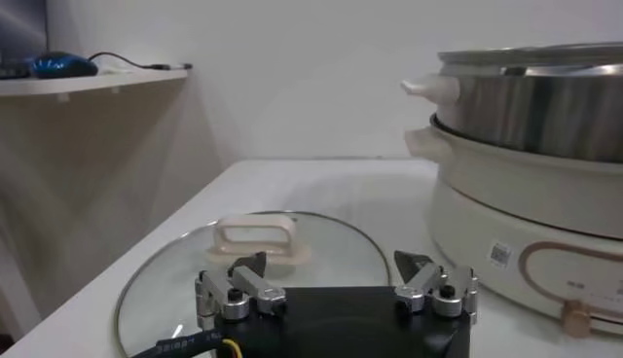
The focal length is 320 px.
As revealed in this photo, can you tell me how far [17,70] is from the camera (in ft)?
2.142

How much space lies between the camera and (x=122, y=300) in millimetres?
324

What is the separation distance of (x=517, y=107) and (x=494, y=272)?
0.150 metres

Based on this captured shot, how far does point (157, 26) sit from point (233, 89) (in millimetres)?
206

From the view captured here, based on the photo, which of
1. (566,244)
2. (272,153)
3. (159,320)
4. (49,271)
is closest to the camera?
(566,244)

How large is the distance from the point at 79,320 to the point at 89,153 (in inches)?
25.67

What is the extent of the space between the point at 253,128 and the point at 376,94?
0.285 meters

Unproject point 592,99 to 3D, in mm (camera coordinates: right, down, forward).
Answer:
(182, -54, 207)

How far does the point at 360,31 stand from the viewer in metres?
0.633

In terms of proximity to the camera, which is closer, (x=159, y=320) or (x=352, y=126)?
(x=159, y=320)

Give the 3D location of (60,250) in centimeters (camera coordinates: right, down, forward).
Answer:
(-76.7, 20.7, 95.5)

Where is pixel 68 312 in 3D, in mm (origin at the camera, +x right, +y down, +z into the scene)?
(-246, 131, 316)

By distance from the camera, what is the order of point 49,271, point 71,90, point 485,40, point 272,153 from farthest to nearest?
point 49,271
point 272,153
point 485,40
point 71,90

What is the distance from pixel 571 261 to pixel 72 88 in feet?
1.956

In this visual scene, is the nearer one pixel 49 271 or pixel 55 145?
pixel 55 145

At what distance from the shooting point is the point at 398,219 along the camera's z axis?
18.28 inches

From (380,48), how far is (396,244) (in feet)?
1.379

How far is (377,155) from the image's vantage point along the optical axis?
0.724 m

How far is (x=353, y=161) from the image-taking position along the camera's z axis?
2.327 ft

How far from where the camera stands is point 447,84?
29.7 centimetres

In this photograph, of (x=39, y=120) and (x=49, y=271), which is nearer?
(x=39, y=120)

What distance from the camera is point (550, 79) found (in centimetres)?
22.0

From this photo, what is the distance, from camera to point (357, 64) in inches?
25.85
